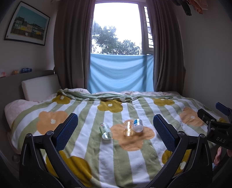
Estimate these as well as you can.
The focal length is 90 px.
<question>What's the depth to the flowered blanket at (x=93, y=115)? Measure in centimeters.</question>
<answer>~67.6 centimeters</answer>
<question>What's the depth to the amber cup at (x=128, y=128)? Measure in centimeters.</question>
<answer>~48.9 centimeters</answer>
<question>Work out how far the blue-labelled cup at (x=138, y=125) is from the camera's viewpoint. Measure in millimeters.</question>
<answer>~494 millimeters</answer>
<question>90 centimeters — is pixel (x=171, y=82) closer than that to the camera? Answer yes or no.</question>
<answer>No</answer>
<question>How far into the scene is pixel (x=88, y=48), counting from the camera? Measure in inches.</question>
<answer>~44.4 inches</answer>
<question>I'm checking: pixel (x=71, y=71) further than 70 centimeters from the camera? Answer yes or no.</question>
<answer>Yes</answer>
